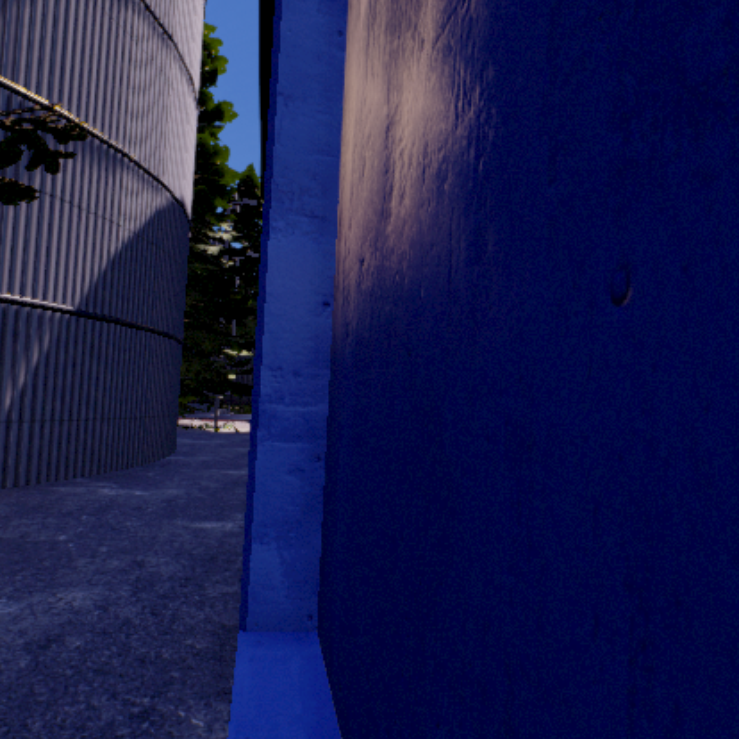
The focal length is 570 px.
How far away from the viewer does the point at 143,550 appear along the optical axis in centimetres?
553

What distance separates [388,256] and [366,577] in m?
1.23

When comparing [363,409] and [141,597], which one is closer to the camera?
[363,409]

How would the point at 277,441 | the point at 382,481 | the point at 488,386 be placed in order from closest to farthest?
1. the point at 488,386
2. the point at 382,481
3. the point at 277,441

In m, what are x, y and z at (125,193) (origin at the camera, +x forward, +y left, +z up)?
(10.62, 4.55, 3.28)

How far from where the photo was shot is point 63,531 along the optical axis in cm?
612

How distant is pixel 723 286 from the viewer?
1.82ft

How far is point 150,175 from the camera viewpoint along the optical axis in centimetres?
1147

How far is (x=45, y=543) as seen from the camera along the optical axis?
5607 millimetres

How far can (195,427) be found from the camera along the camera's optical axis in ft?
77.0

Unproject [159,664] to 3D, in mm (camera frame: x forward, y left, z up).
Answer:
(3254, 1199, -1689)

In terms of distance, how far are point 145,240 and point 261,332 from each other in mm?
8828

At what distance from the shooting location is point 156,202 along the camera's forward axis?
38.5 ft

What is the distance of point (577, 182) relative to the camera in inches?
32.8

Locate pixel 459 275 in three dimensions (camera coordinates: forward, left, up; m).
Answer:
(1.32, -0.21, 0.22)

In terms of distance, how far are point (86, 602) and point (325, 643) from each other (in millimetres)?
2018

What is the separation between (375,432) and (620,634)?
60.1 inches

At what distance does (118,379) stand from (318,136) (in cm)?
823

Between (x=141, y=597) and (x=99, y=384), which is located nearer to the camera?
(x=141, y=597)

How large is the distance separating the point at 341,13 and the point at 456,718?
166 inches

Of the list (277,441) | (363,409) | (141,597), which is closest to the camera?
(363,409)

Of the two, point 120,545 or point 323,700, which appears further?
point 120,545

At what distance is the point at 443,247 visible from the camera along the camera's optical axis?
1457mm
